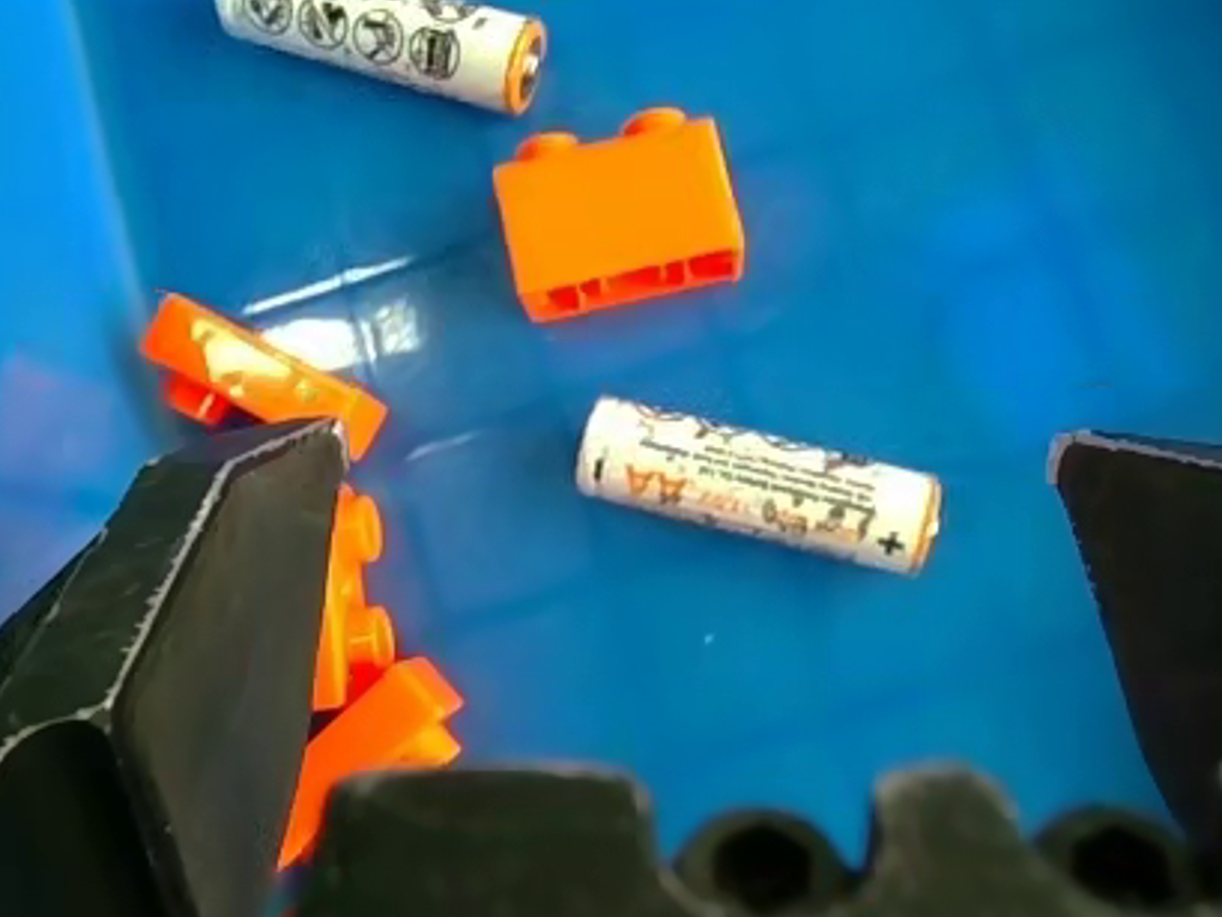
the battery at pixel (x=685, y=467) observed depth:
6 inches
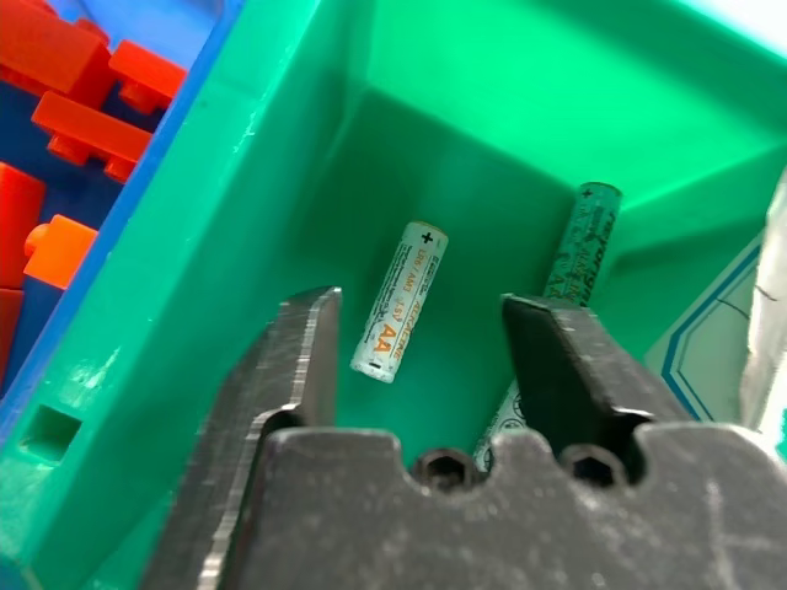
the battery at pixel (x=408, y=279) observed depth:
6 inches
